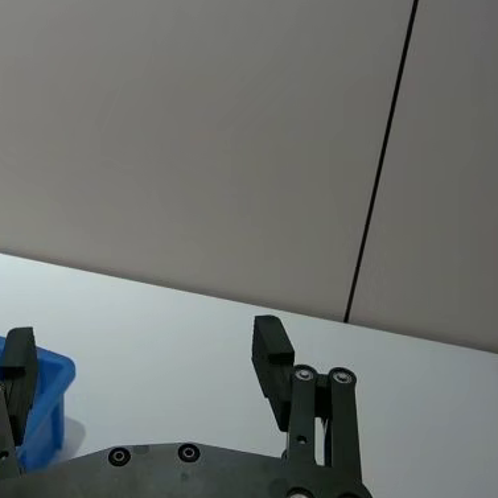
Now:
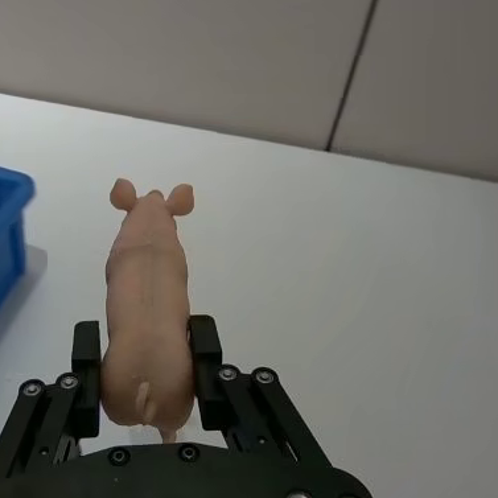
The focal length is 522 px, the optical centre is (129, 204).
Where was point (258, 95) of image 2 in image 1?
[276, 271]
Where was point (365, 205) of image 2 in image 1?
[381, 380]
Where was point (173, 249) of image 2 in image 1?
hidden
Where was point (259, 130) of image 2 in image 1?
[279, 301]
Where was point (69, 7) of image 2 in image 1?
[108, 194]
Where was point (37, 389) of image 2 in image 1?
on the gripper
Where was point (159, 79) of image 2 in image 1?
[186, 255]
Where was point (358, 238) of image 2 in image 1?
[376, 415]
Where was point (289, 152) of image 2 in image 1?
[308, 324]
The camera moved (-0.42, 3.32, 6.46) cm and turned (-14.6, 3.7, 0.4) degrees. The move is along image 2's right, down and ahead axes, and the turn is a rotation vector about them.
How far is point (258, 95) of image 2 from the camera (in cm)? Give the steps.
Same point in image 1: (276, 271)
Lens distortion: small
Corrected for the turn = (276, 271) rotated by (14.6, -3.7, -0.4) degrees = (240, 136)
Disparity in y = 136 - 95 = 41 px
Pixels from centre = 136 - 204 = -68 px
Depth = (focal length * move down - pixels from centre * move ahead) / disparity = (522 * 3.32 - (-68) * 6.46) / 41 = (1733.04 - (-439.28)) / 41 = 2172.32 / 41 = 53.0 cm
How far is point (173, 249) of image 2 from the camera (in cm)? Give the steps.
Same point in image 1: hidden, so can't triangulate
Estimated depth: about 18.3 cm
